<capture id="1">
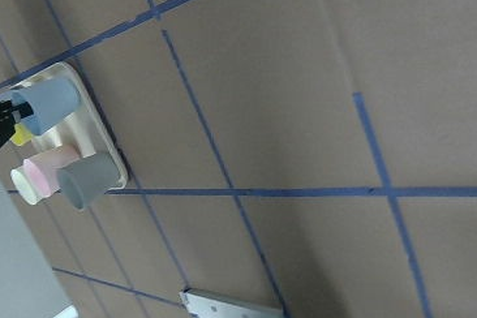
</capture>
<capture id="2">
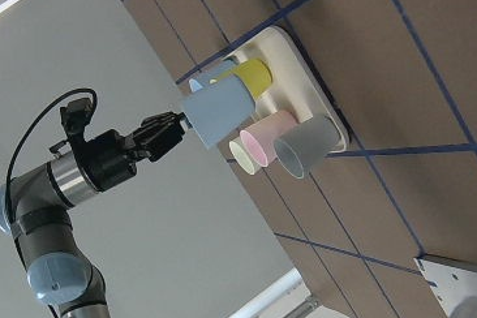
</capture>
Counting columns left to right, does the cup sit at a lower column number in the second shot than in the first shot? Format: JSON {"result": "no"}
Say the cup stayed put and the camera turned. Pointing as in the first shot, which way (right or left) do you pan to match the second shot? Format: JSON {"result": "left"}
